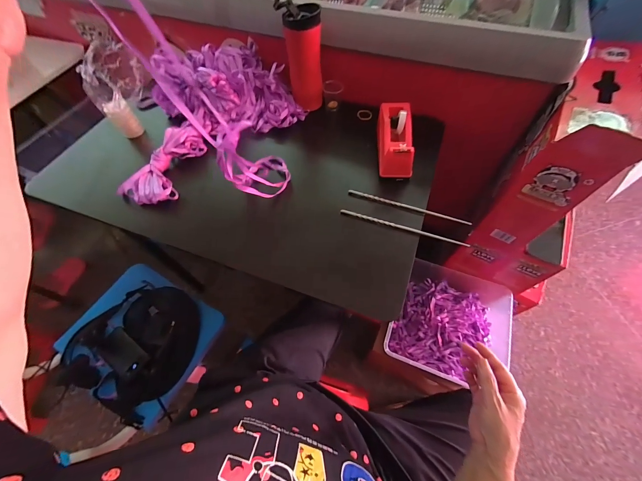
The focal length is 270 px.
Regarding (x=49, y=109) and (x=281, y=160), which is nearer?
(x=281, y=160)

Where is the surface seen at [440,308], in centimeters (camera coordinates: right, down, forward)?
(35.0, 19.8, 79.1)

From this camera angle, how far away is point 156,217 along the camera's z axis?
0.563 m

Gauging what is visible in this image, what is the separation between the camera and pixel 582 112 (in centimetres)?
45.4

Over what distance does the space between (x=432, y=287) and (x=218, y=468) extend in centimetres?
76.1

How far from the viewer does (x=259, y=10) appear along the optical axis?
28.46 inches

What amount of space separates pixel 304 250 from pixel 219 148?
0.243 meters

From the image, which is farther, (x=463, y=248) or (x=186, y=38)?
(x=186, y=38)

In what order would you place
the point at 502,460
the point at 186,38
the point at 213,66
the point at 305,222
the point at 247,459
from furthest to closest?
1. the point at 186,38
2. the point at 213,66
3. the point at 305,222
4. the point at 502,460
5. the point at 247,459

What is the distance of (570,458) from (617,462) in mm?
171

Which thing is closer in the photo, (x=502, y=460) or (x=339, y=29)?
(x=502, y=460)

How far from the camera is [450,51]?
0.663m

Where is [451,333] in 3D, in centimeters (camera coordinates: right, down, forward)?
(36.8, 26.2, 76.1)

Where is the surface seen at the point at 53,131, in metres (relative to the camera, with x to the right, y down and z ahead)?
(-0.959, -0.392, 0.973)

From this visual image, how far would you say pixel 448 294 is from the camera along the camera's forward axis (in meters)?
0.825

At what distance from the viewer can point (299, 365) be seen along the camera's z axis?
53.7 cm

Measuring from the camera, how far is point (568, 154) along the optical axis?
0.423m

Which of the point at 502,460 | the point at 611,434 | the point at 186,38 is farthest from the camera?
the point at 611,434

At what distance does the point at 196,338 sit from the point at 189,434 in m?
0.557

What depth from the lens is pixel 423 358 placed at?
0.781 meters

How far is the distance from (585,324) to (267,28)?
5.506 feet

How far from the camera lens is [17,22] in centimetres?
19.5

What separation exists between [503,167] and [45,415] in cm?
177.3
